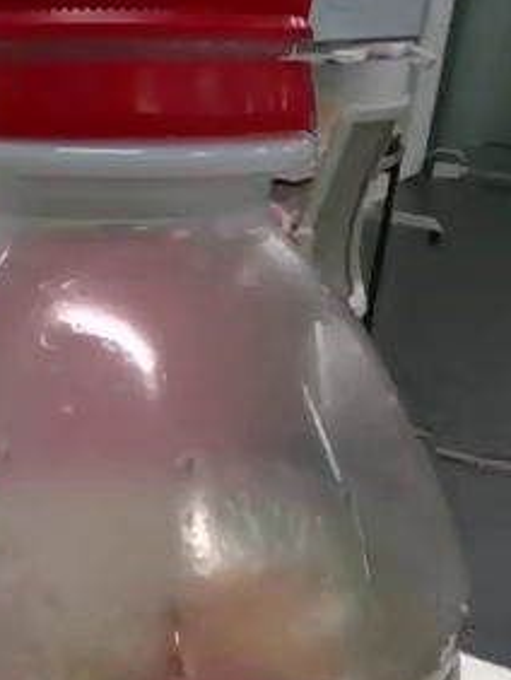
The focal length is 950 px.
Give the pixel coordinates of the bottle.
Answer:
[131, 584]

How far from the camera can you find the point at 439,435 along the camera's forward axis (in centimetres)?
285.1

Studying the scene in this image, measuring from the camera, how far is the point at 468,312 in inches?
158.46

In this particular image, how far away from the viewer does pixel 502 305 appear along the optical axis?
418.9cm

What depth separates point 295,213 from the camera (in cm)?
227.2
